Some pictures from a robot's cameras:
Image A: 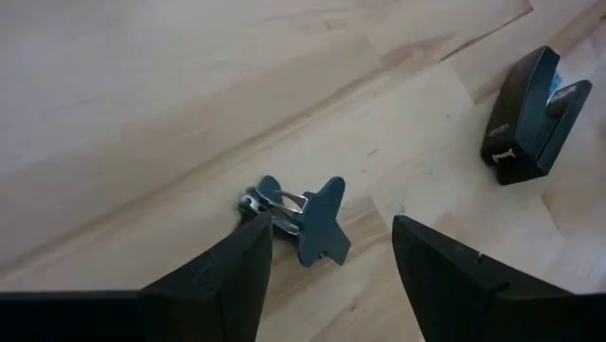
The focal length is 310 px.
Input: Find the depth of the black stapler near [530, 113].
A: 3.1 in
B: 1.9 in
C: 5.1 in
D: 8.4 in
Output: D
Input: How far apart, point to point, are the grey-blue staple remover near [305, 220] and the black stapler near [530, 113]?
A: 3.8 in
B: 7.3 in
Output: B
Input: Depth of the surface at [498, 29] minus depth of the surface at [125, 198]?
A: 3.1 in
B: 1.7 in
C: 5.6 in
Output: C
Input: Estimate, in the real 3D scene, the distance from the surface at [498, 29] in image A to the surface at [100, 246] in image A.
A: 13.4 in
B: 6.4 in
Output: A
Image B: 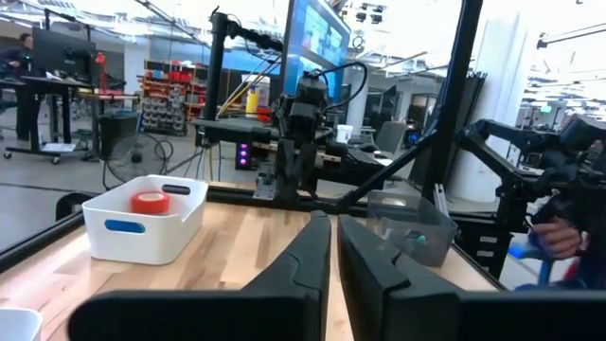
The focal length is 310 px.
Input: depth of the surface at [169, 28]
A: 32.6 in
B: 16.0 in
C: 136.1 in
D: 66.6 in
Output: C
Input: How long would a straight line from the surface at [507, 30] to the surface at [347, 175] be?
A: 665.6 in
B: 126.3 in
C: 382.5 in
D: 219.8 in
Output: B
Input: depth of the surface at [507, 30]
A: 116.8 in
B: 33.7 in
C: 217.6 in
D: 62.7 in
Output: A
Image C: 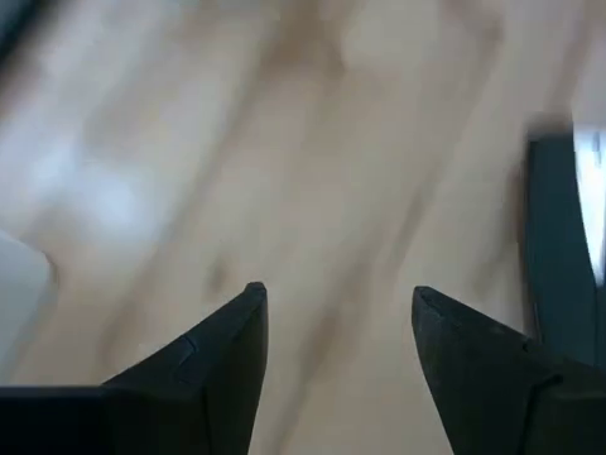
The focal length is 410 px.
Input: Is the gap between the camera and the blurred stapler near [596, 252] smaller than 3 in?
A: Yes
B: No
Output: B
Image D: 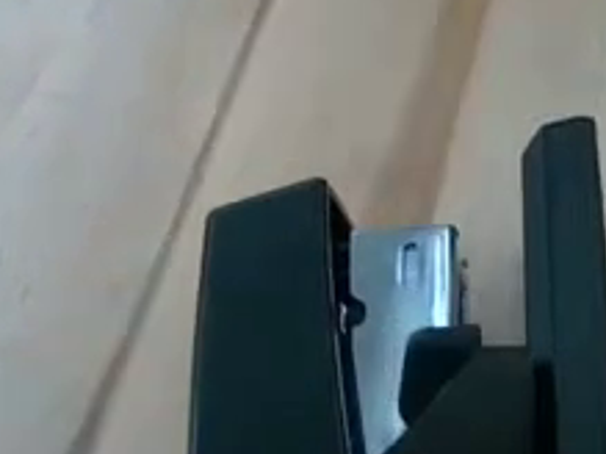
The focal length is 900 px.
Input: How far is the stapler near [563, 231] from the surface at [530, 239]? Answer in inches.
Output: 0.2 in
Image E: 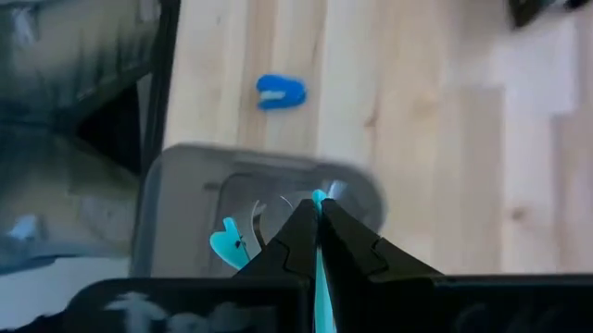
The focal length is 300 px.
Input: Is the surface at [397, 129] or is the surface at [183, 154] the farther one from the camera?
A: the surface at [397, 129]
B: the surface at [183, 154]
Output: B
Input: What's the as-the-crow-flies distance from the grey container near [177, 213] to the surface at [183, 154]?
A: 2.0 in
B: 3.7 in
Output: A
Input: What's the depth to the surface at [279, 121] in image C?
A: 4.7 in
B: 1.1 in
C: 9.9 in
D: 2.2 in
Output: C
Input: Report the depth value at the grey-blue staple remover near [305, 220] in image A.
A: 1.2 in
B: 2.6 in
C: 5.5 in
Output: C
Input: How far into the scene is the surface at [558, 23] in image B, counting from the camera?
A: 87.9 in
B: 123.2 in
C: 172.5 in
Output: B
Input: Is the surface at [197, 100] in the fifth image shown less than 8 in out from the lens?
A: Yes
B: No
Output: B
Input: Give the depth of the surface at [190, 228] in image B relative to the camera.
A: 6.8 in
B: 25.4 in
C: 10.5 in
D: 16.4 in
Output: D
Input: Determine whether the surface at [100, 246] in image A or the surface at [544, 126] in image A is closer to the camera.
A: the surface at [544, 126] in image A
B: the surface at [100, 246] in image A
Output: B
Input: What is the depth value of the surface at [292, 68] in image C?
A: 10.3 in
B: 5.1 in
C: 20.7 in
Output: A
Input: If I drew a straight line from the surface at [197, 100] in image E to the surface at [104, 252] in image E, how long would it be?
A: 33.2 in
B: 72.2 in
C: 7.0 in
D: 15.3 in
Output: D
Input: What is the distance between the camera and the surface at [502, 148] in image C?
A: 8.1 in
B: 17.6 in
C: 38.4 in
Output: A
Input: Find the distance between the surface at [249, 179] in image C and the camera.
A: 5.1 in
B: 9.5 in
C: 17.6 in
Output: B
